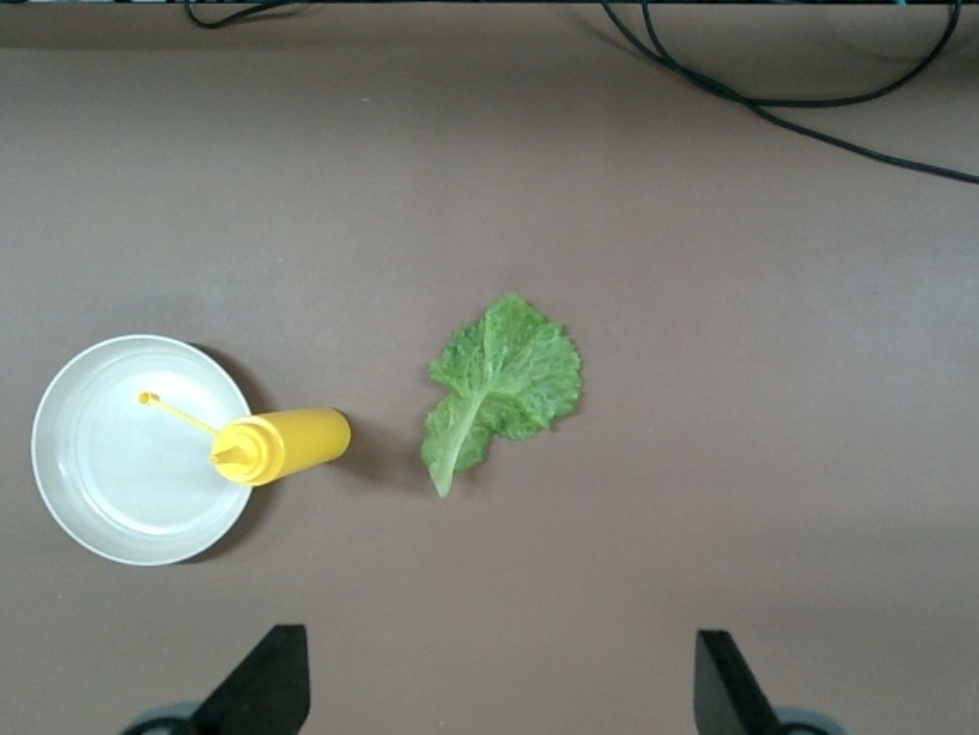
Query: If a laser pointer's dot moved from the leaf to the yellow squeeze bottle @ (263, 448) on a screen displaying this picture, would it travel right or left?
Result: left
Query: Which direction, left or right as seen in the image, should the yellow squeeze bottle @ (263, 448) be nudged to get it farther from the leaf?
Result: left
